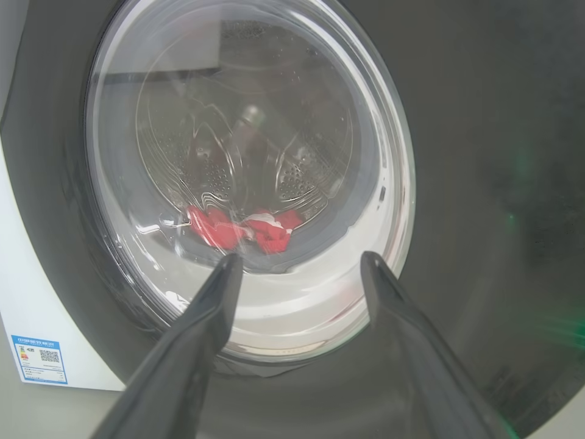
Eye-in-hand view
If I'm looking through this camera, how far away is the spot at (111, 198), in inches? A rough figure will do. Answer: 14 in
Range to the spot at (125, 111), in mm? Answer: 339 mm
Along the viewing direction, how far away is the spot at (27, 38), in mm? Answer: 248 mm
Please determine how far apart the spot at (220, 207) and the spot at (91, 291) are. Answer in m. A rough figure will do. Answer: 0.19 m
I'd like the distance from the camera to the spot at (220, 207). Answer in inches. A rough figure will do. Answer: 17 in
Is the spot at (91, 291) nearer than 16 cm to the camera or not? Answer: no
